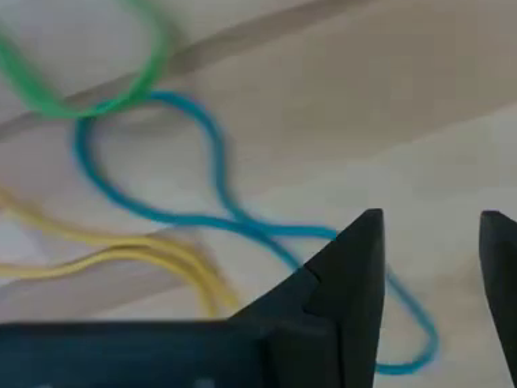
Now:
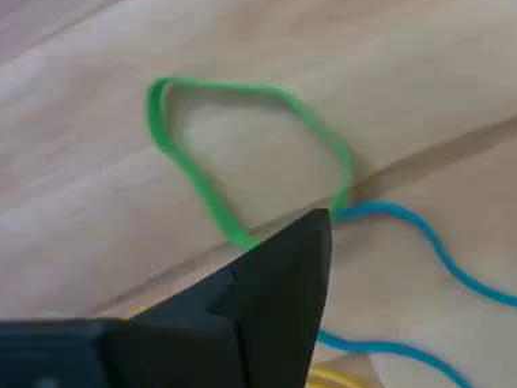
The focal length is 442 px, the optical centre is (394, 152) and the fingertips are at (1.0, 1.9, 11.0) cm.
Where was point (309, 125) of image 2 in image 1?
out of view
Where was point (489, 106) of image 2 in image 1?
out of view
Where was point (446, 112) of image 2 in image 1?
out of view
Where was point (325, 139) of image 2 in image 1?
[135, 4]
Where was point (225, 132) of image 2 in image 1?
out of view
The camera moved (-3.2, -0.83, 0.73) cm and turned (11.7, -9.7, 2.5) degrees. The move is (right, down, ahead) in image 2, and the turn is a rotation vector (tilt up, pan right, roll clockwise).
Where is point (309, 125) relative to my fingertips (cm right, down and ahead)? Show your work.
Same point in image 1: out of view, so can't triangulate
Depth ≈ 13.6 cm
Right of the camera = (x − centre x) × depth ÷ focal length = (309 − 394) × 13.6 ÷ 442 = -2.6 cm
Down from the camera = (y − centre y) × depth ÷ focal length = (125 − 152) × 13.6 ÷ 442 = -0.8 cm
From the fingertips = (right, down, depth) − fingertips = (-2.6, -0.8, 13.6) − (1.0, 1.9, 11.0) = (-3.6, -2.7, 2.6) cm
Would closing now pinch that exact spot? no
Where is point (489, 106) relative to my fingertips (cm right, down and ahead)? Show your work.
Same point in image 1: out of view, so can't triangulate
Depth ≈ 13.1 cm
Right of the camera = (x − centre x) × depth ÷ focal length = (489 − 394) × 13.1 ÷ 442 = 2.8 cm
Down from the camera = (y − centre y) × depth ÷ focal length = (106 − 152) × 13.1 ÷ 442 = -1.4 cm
From the fingertips = (right, down, depth) − fingertips = (2.8, -1.4, 13.1) − (1.0, 1.9, 11.0) = (1.8, -3.3, 2.1) cm
Would closing now pinch that exact spot? no
